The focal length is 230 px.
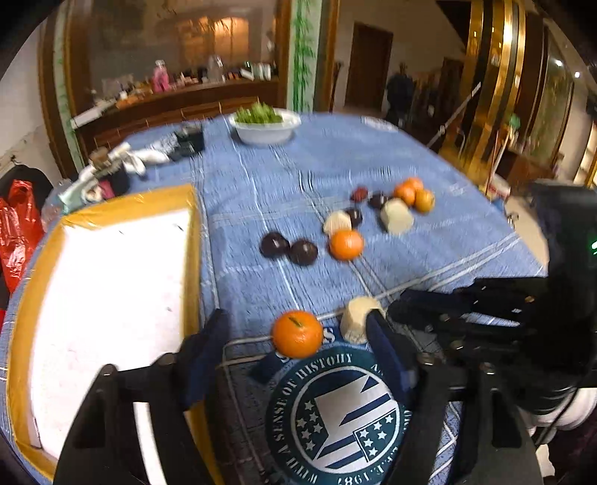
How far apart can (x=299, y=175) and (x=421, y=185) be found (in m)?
0.192

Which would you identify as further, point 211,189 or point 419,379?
point 211,189

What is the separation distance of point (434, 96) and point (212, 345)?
387.9 cm

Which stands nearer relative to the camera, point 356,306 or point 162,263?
point 356,306

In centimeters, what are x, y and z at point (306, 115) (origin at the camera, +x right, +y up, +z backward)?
(2.7, 39.0, -57.7)

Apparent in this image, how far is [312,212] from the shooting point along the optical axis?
0.923 feet

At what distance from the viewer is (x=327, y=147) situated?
0.439 metres

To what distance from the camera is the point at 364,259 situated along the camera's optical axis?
9.17 inches

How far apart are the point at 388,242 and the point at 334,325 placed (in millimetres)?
127

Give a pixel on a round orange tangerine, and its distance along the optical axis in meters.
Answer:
[297, 334], 0.147 meters

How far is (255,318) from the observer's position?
0.179 meters

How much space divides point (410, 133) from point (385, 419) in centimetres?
328.6

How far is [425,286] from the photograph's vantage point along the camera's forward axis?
8.27 inches

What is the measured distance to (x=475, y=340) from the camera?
0.091 metres

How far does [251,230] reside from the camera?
250mm

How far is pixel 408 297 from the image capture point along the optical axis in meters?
0.163

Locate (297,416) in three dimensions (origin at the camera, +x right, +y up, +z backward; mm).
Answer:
(0, -111, -125)

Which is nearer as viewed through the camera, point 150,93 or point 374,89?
point 150,93
